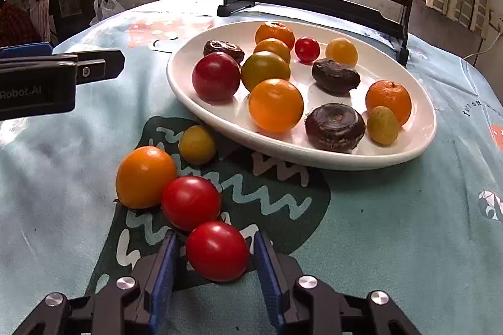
> To put the small red tomato near (216, 249) where the white oval plate near (421, 121) is, should it go right or left in the photo?
right
> Moving the yellow-orange tomato near (145, 172) toward the white oval plate near (421, 121): is that a move to the left or to the right in this view?
right
> Assuming the yellow-orange tomato near (145, 172) stays put, should the small red tomato near (216, 249) be carried down or up in the picture to reach it?
up
> For the yellow-orange tomato near (145, 172) to reach the white oval plate near (421, 121), which vertical direction in the image does it need to move?
up
> depth check: moving the white oval plate near (421, 121) to the small red tomato near (216, 249), does it go closer to the camera or farther from it?
closer
> Is a gripper opening of 1.3 centimeters wide enough to fit around the small red tomato near (216, 249)?
nope
